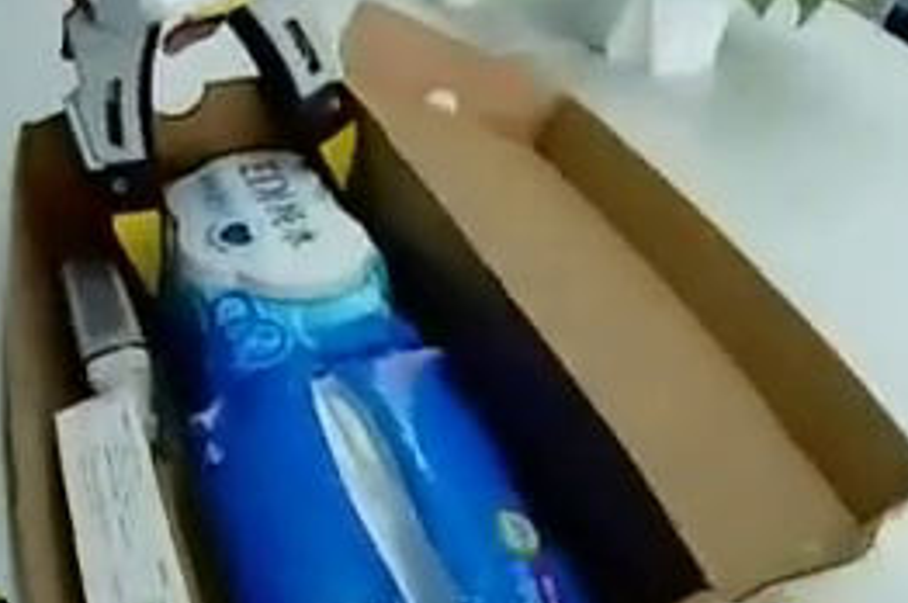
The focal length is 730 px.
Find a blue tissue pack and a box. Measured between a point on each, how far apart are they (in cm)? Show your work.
Blue tissue pack: pixel (396, 587), depth ≈ 18.0 cm
Box: pixel (573, 369), depth ≈ 20.4 cm
Gap across the image ≈ 7.5 cm
Depth gap = 20.4 − 18.0 = 2.4 cm
Total distance = √(gap across the image² + depth gap²) = √(7.5² + 2.4²) = 7.9 cm
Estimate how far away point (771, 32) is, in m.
0.723
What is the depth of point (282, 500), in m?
0.203
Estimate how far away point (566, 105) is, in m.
0.418
